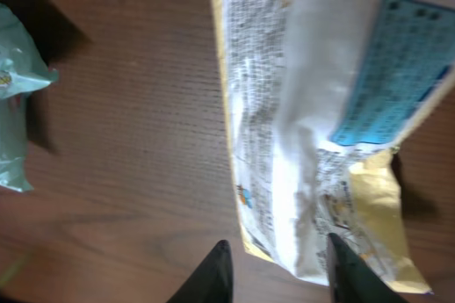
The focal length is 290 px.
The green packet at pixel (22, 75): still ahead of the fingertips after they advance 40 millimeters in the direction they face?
yes
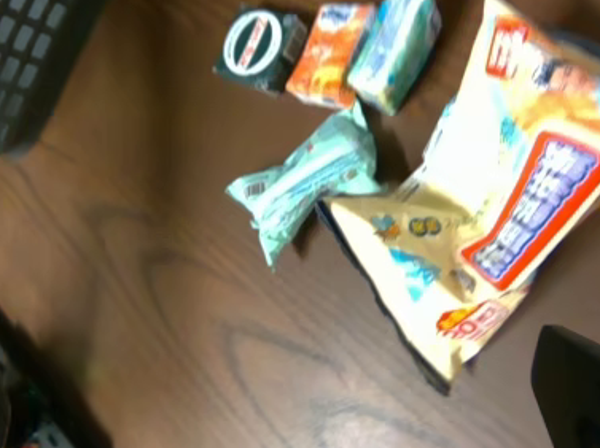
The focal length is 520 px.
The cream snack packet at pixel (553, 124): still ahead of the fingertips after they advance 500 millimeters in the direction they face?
no
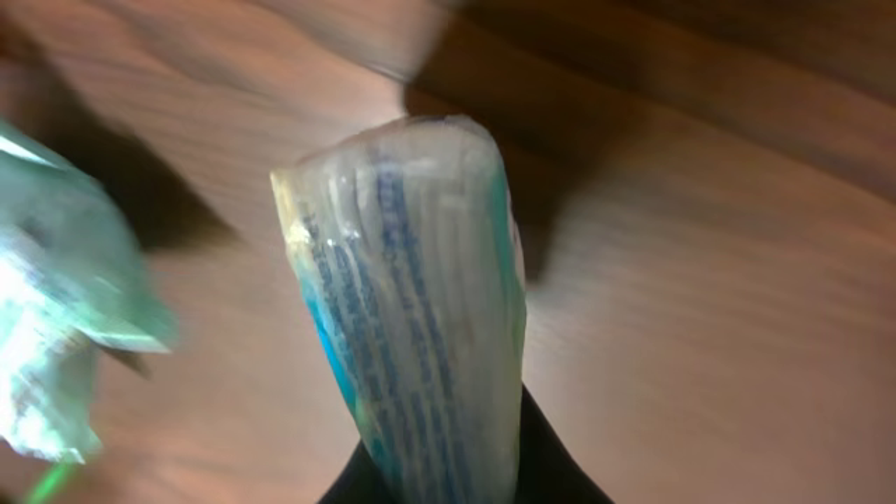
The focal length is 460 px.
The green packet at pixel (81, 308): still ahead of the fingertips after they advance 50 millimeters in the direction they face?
no
